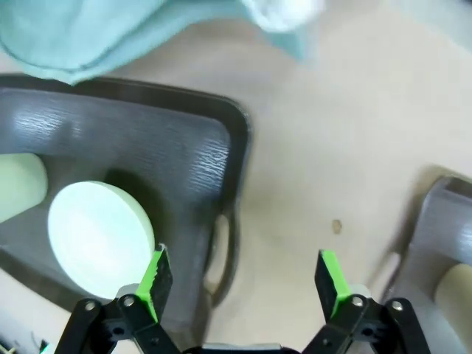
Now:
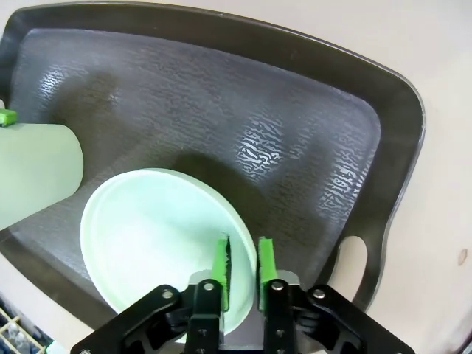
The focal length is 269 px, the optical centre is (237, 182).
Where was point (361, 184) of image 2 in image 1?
[221, 177]
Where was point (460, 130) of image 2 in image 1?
[304, 124]
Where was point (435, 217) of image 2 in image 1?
[294, 195]
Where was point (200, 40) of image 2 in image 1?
[108, 95]
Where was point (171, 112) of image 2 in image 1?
[97, 145]
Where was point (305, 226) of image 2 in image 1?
[189, 211]
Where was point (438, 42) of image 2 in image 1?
[278, 59]
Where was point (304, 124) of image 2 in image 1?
[176, 142]
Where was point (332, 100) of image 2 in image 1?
[193, 123]
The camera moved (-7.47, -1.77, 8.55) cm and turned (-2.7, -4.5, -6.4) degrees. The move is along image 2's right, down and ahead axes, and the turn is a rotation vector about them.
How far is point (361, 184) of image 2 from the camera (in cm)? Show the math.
Match in image 1: (221, 177)
Lens distortion: too large to triangulate
Depth by eye ~ 16.4 cm
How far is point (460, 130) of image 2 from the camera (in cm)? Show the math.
Match in image 1: (304, 124)
Lens distortion: too large to triangulate
Depth by eye ~ 14.3 cm
